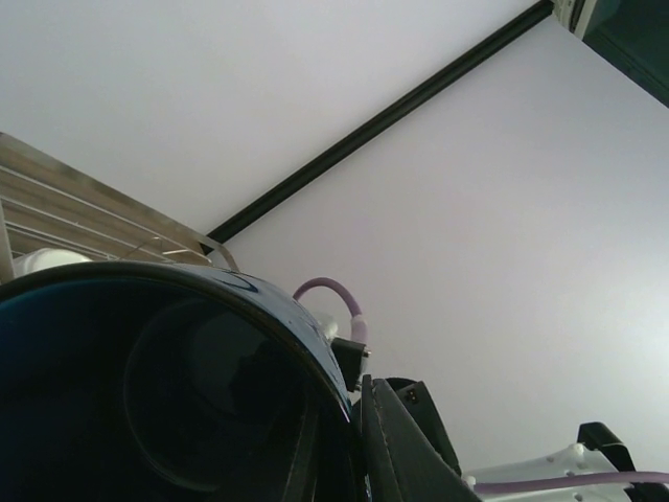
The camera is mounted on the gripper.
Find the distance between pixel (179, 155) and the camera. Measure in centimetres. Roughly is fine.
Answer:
The depth is 72 centimetres.
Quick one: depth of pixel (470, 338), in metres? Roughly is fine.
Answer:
It's about 0.78 metres away.
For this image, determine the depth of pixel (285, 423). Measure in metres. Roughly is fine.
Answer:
It's roughly 0.07 metres from the lens.
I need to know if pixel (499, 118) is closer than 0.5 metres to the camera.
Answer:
nope
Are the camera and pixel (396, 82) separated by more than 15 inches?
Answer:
yep
